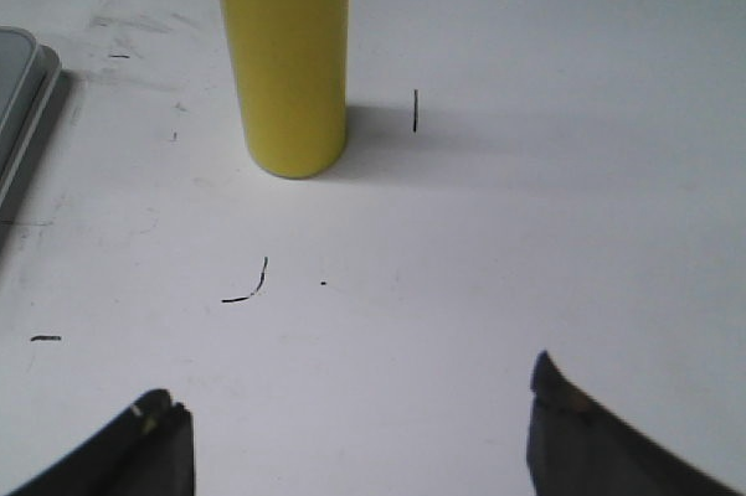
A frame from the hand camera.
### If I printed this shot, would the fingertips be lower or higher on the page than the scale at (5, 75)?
lower

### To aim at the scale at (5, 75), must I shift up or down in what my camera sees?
up

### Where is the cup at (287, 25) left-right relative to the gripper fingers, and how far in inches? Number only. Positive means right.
-1.2

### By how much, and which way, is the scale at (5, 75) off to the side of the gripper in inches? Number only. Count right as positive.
-8.2

